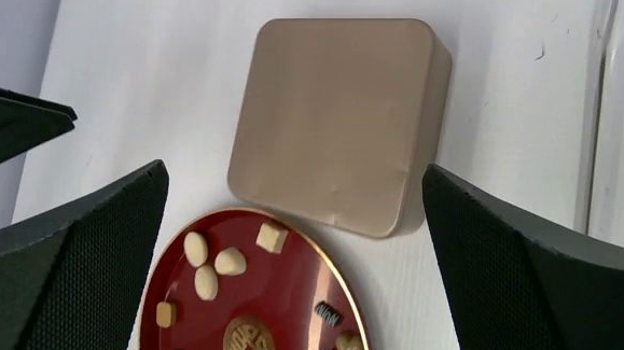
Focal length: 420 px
Question: State the distance between the gripper fingertips and the red plate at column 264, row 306. In centimeters, please. Digits only.
Answer: 34.3

